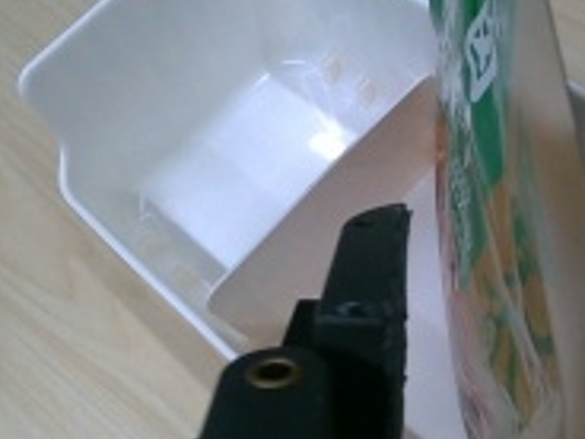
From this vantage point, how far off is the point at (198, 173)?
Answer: 0.356 m
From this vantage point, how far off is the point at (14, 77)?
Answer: 0.425 m
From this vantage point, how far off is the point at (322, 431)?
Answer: 0.063 m
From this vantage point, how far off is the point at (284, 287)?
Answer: 0.285 m
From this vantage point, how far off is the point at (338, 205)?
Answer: 0.279 m
